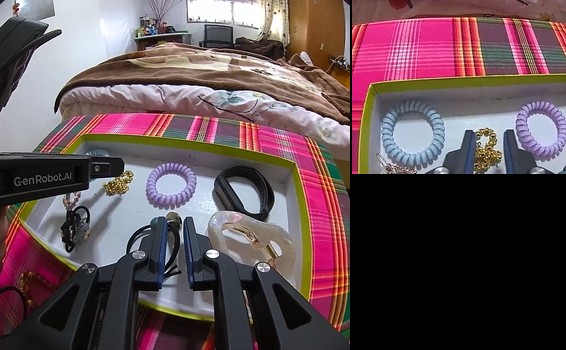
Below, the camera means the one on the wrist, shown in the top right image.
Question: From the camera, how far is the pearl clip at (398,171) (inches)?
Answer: 5.1 in.

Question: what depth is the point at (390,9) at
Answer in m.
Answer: 0.459 m.

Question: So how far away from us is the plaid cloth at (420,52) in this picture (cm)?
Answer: 19.8 cm.

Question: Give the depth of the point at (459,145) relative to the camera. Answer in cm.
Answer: 14.8 cm.

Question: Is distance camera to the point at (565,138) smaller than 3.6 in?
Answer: No.

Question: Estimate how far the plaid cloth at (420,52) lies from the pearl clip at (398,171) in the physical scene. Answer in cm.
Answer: 12.0 cm.

